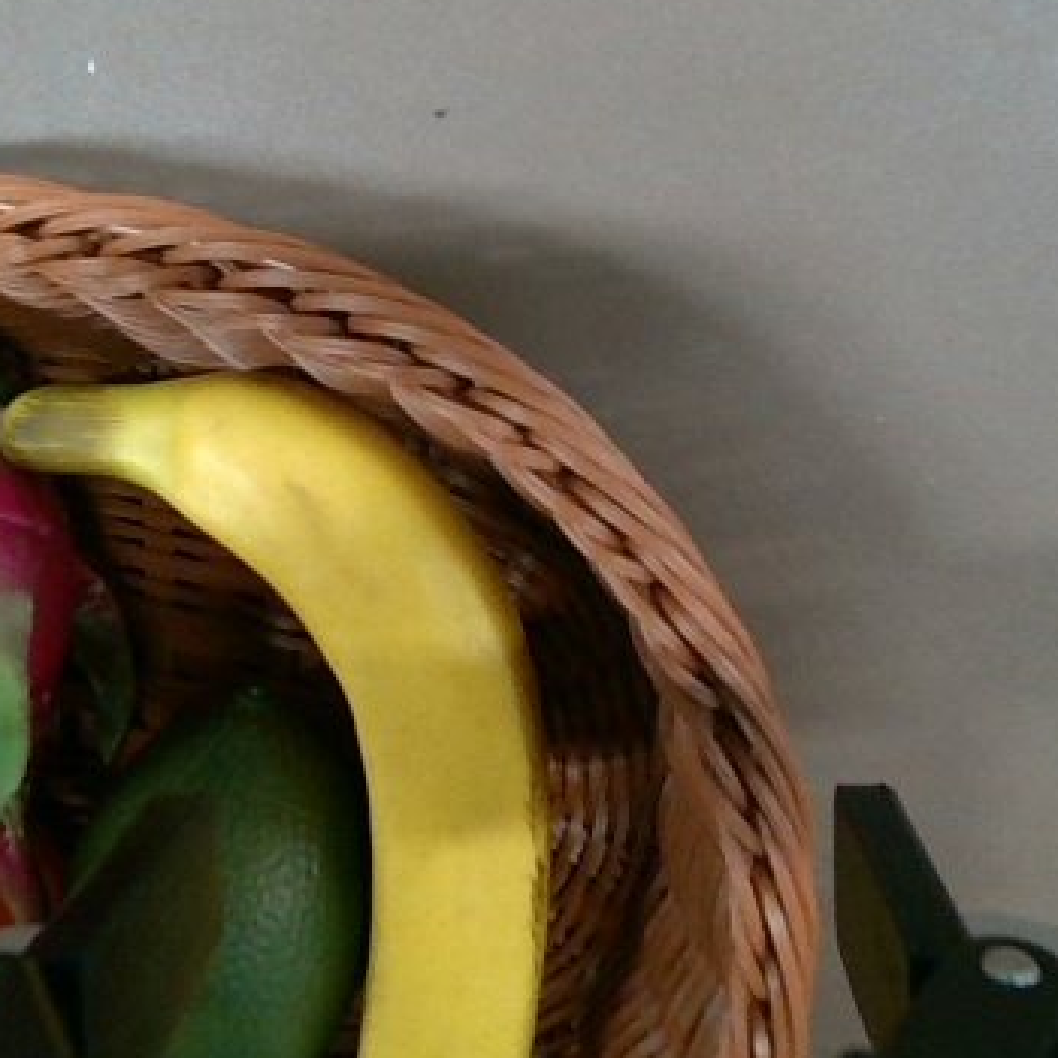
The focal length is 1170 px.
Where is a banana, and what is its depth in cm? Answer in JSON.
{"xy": [270, 464], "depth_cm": 21.3}
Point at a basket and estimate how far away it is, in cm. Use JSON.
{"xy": [687, 896], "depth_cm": 22.5}
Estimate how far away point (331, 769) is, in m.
0.233
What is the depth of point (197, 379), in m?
0.220
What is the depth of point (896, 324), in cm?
24.3
